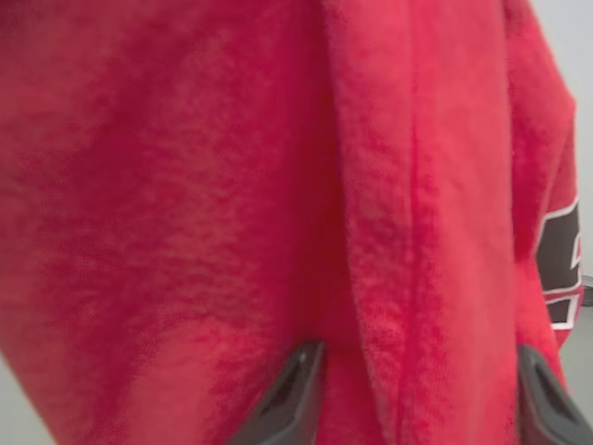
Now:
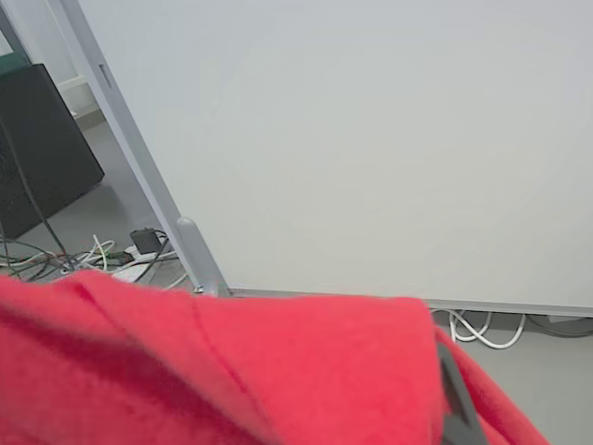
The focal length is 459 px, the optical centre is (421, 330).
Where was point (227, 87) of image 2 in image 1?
out of view
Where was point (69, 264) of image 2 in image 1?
hidden
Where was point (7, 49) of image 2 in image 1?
out of view
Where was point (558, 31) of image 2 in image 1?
out of view
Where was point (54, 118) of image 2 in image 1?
out of view
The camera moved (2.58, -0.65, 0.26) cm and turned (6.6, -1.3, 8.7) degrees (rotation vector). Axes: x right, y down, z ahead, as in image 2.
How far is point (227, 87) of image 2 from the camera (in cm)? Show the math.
Same point in image 1: out of view, so can't triangulate
Estimated depth ≈ 65.5 cm
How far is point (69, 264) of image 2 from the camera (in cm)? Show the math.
Same point in image 1: hidden, so can't triangulate
Estimated depth ≈ 128.7 cm
